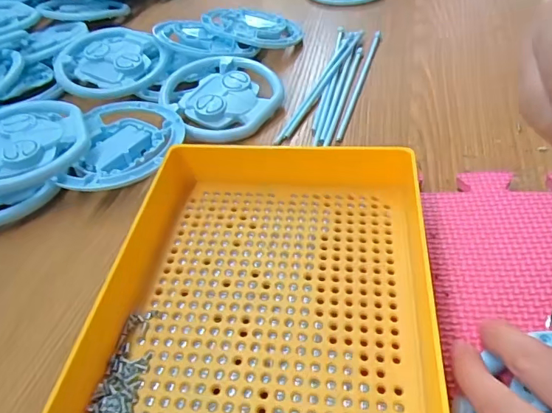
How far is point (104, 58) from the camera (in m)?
0.43
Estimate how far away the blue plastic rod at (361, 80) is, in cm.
41.7
